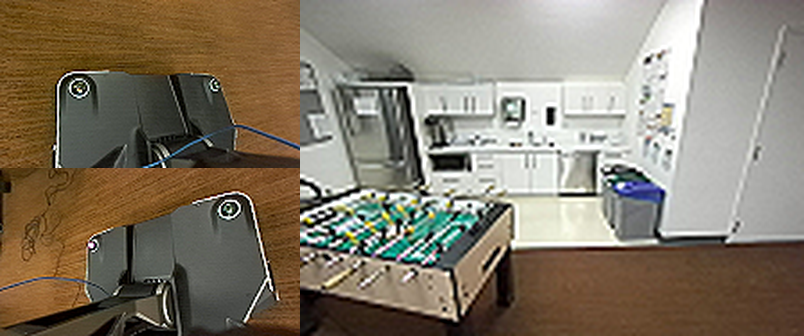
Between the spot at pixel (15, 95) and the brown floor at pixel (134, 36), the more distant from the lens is the brown floor at pixel (134, 36).
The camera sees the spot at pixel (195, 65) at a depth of 0.849 m.
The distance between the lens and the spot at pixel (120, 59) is 0.748 m.
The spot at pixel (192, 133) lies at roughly 0.581 m from the camera.
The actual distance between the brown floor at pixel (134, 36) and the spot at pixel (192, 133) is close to 0.576 m.
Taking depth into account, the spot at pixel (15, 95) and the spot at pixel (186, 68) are 0.684 m apart.
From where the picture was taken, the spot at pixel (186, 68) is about 0.800 m away.
